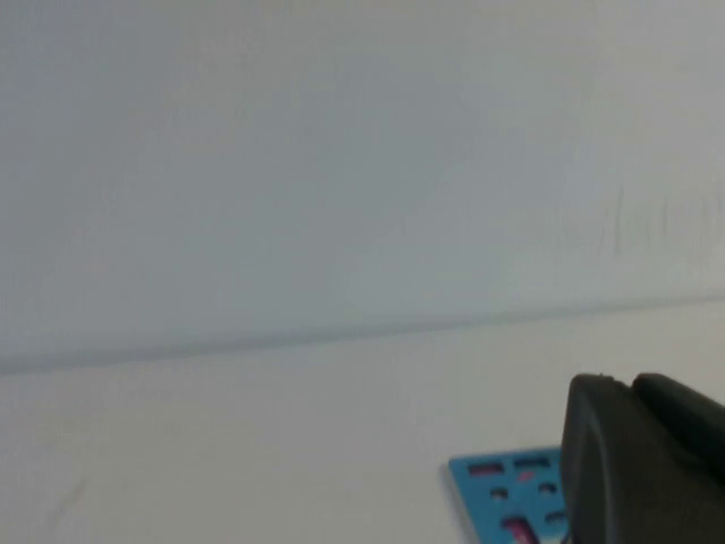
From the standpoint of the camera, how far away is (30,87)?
0.576m

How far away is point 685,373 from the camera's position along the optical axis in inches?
23.64

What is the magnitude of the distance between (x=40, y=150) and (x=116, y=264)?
11.8cm

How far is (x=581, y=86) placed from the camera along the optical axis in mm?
644

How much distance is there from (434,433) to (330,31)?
34.8 centimetres

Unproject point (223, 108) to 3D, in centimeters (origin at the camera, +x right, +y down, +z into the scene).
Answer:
(-12.3, -14.9, 60.4)

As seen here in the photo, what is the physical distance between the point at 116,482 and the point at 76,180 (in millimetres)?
265

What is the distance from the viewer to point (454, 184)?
66.0 cm

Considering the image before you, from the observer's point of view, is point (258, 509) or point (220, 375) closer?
point (258, 509)

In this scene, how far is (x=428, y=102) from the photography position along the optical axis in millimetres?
628

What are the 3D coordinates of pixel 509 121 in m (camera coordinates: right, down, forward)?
(0.135, -0.147, 0.646)

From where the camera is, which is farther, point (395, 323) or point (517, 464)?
point (395, 323)

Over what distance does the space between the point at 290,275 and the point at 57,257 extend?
21.2cm

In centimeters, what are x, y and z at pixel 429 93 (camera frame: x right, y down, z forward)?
(5.9, -16.8, 62.5)

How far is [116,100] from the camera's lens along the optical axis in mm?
589

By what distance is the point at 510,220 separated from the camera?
683 mm

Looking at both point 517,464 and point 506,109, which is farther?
point 506,109

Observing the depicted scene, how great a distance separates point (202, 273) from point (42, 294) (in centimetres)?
14.5

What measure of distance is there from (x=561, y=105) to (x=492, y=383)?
0.267m

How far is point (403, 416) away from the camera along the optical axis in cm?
57.3

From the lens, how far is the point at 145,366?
719 mm
